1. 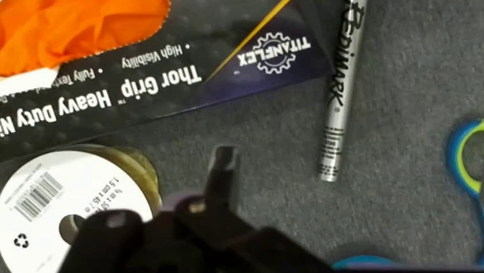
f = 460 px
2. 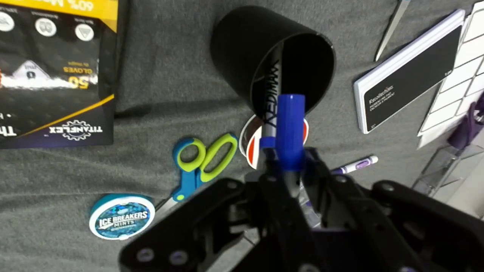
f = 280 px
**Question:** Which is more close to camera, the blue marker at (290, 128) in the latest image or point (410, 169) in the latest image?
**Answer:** blue marker at (290, 128) in the latest image

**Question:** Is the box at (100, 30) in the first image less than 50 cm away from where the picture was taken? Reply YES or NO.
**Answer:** YES

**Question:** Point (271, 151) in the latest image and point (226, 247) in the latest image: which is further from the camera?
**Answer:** point (271, 151) in the latest image

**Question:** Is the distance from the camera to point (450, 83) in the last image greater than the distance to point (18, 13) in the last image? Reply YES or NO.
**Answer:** YES

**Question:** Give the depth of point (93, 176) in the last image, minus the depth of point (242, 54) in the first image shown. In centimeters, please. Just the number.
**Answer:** 9.2

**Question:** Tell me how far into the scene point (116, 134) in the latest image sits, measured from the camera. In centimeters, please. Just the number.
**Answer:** 29.8

